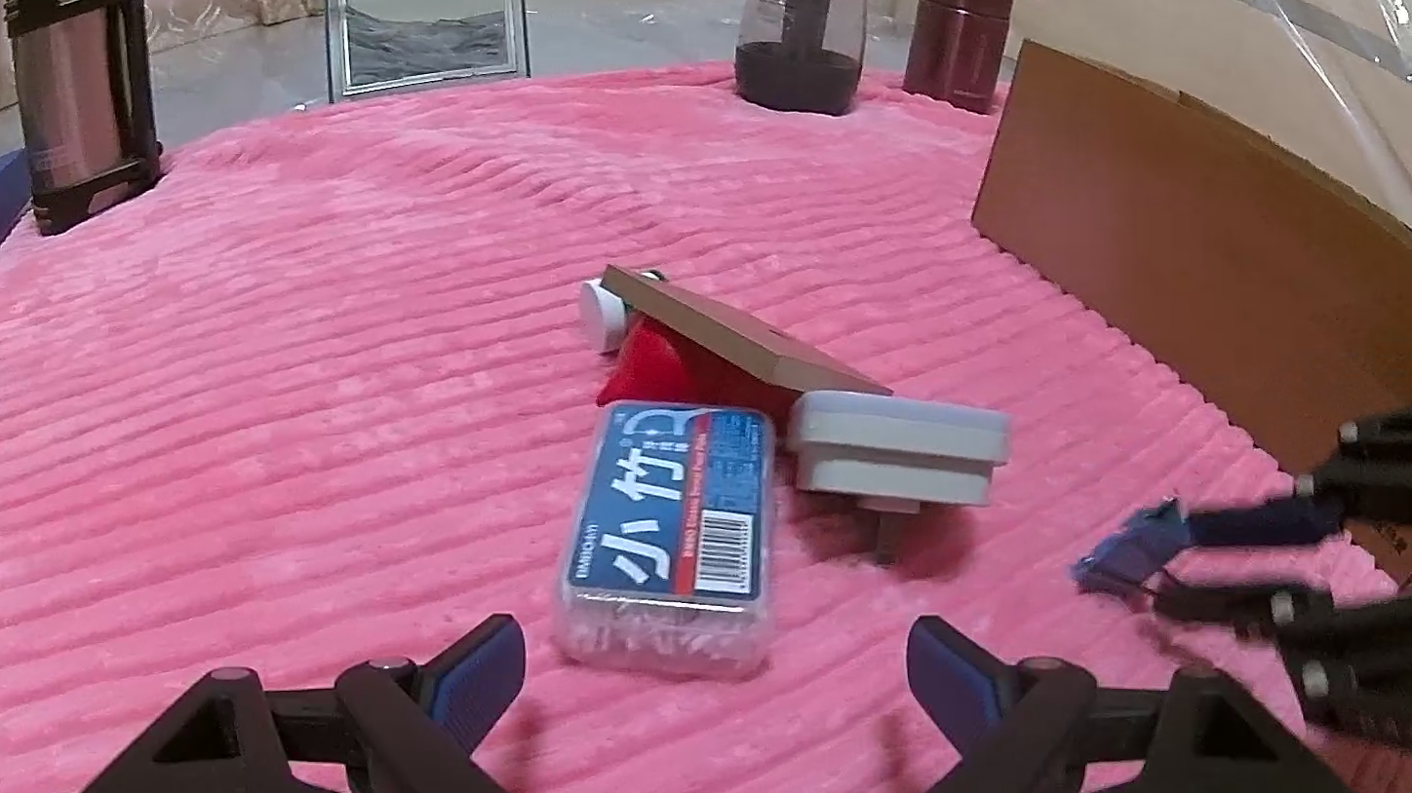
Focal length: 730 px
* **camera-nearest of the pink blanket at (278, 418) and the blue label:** The blue label.
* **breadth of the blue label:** 5 cm.
